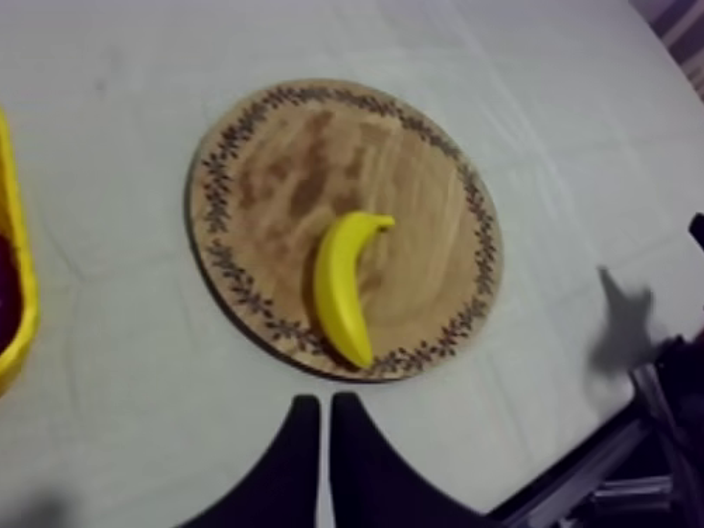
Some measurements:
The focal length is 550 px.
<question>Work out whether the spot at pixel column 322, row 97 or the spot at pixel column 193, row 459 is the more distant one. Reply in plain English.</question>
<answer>Depth comparison of the spot at pixel column 322, row 97 and the spot at pixel column 193, row 459: the farther is the spot at pixel column 322, row 97.</answer>
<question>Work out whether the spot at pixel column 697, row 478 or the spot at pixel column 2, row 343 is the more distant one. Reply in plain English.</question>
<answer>Depth comparison of the spot at pixel column 697, row 478 and the spot at pixel column 2, row 343: the farther is the spot at pixel column 697, row 478.</answer>
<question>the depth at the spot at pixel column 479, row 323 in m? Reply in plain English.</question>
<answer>The spot at pixel column 479, row 323 is at a depth of 0.508 m.</answer>
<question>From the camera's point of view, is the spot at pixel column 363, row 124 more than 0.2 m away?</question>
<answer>yep</answer>
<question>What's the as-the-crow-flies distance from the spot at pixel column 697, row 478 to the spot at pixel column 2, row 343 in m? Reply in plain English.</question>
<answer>The 3D distance between the spot at pixel column 697, row 478 and the spot at pixel column 2, row 343 comes to 0.714 m.</answer>
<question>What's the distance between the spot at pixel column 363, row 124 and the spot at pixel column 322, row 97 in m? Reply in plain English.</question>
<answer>From the spot at pixel column 363, row 124 to the spot at pixel column 322, row 97 it is 0.053 m.</answer>
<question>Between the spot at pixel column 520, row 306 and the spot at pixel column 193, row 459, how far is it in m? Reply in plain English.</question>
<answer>The distance separating the spot at pixel column 193, row 459 and the spot at pixel column 520, row 306 is roughly 0.354 m.</answer>
